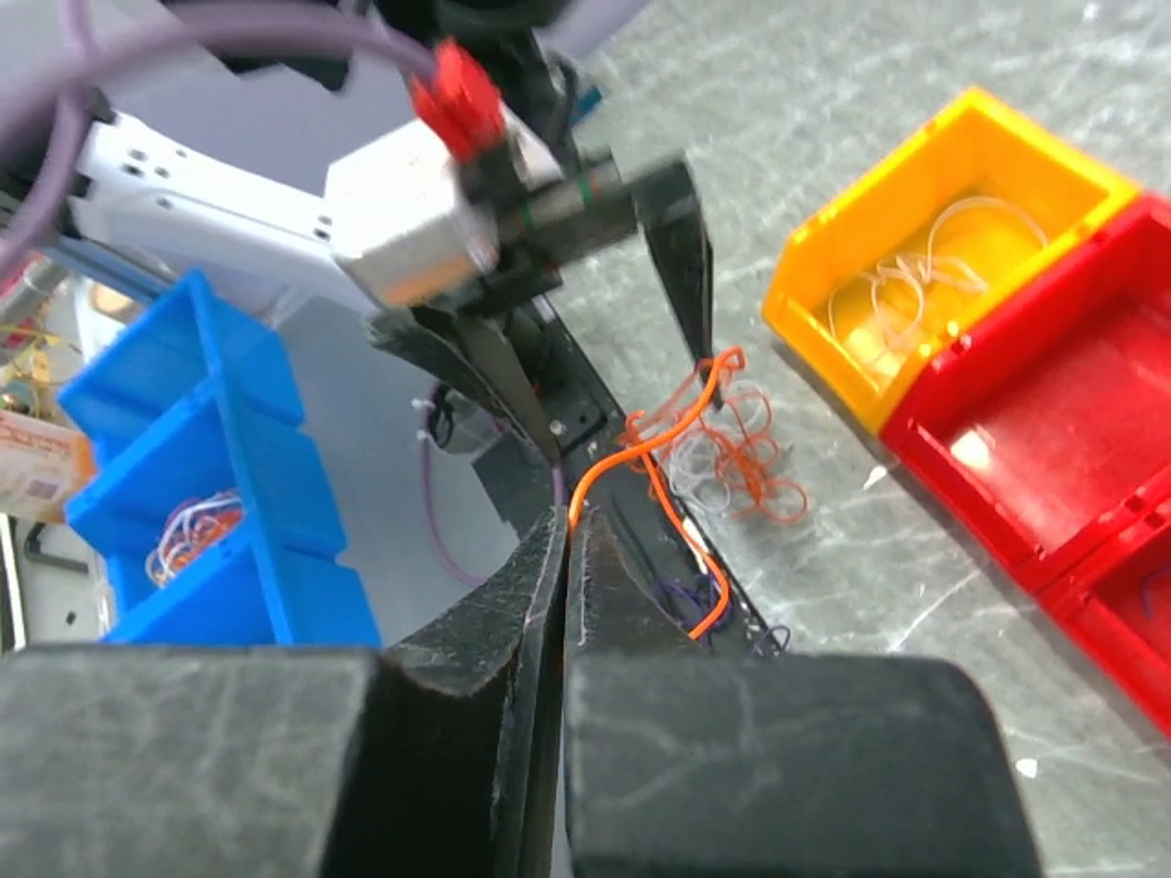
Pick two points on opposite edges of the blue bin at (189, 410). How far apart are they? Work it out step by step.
Physical size ≈ 21.8 cm
Opposite edges: (73, 528), (315, 448)
Apparent size = sqrt((315 - 73)^2 + (528 - 448)^2) = 255 px
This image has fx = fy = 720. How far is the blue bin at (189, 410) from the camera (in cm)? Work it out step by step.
Distance from the camera = focal length * physical size / apparent size = 720 * 21.8 / 255 = 61.6 cm
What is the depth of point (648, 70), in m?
0.67
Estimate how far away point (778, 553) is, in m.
0.47
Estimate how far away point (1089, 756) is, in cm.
36.5
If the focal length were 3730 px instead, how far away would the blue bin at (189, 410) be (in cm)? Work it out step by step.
Distance from the camera = focal length * physical size / apparent size = 3730 * 21.8 / 255 = 318.9 cm
